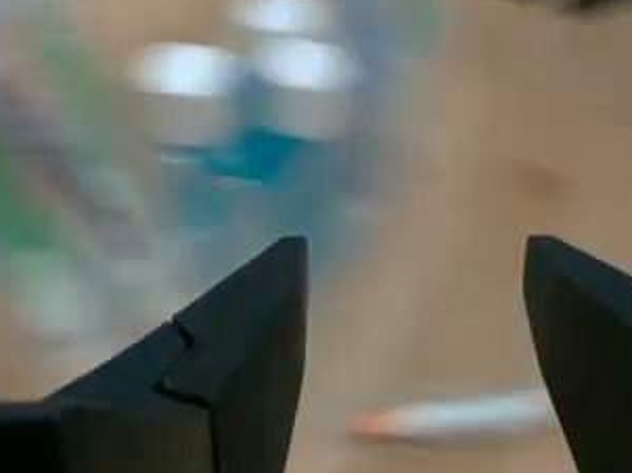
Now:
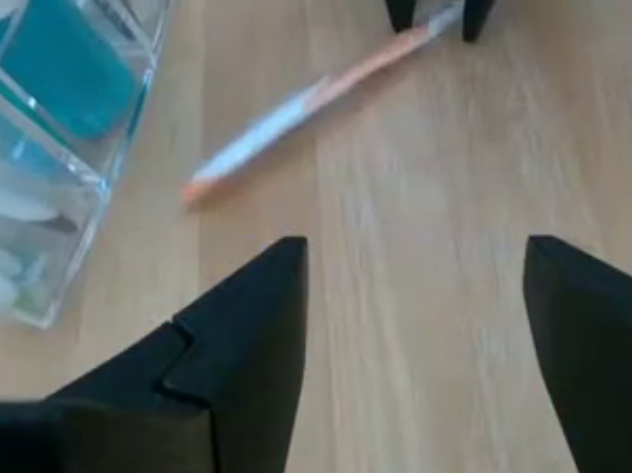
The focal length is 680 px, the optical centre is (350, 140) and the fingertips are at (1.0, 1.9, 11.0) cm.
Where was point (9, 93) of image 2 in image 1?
[254, 210]
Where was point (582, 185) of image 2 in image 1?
out of view
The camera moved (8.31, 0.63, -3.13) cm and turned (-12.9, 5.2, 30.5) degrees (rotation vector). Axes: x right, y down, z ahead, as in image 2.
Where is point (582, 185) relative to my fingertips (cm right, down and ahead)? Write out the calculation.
In image 1: out of view, so can't triangulate
Estimated depth ≈ 22.9 cm
Right of the camera = (x − centre x) × depth ÷ focal length = (582 − 350) × 22.9 ÷ 680 = 7.8 cm
Down from the camera = (y − centre y) × depth ÷ focal length = (185 − 140) × 22.9 ÷ 680 = 1.5 cm
From the fingertips = (right, down, depth) − fingertips = (7.8, 1.5, 22.9) − (1.0, 1.9, 11.0) = (6.8, -0.4, 11.9) cm
Between the fingers? no
